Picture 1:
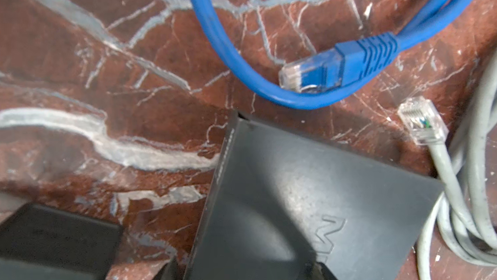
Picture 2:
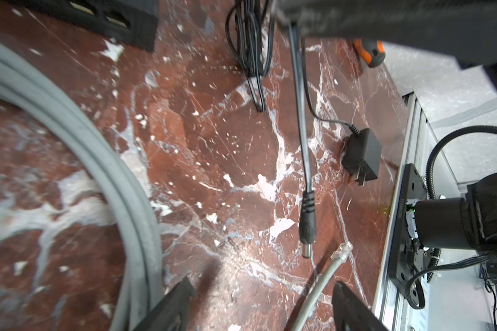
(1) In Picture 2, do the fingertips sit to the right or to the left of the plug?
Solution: left
